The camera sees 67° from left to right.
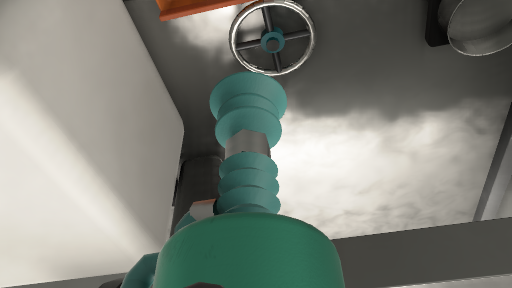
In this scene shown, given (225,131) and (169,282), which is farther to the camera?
(225,131)

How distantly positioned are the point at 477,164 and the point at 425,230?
523mm

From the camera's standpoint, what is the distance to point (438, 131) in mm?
758

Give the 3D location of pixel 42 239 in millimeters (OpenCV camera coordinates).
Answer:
(-253, 113, 456)

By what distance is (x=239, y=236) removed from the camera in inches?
2.69

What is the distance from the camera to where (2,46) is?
1.023 ft

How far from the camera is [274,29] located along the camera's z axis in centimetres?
56.4

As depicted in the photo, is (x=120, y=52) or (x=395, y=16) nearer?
(x=120, y=52)

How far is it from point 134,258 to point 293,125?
38.2cm

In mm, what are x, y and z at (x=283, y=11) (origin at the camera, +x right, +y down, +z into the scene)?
(41, -197, 571)

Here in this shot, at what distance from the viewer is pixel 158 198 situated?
1.772 feet

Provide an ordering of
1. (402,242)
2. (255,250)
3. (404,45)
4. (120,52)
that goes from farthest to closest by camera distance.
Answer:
(404,45) > (120,52) > (402,242) > (255,250)

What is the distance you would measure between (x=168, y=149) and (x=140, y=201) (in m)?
0.136

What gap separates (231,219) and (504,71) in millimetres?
737

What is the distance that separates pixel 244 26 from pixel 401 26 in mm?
241

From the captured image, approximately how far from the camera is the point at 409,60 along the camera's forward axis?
63.7 centimetres

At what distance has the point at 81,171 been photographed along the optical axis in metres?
0.387

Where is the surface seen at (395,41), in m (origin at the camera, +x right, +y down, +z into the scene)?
(0.221, -0.163, 0.610)

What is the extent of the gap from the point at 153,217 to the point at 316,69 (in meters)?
0.353

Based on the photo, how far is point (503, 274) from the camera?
36.1 centimetres

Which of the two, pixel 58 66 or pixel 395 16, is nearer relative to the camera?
pixel 58 66

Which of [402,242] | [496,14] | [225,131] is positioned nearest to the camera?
[225,131]

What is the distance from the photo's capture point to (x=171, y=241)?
75 mm
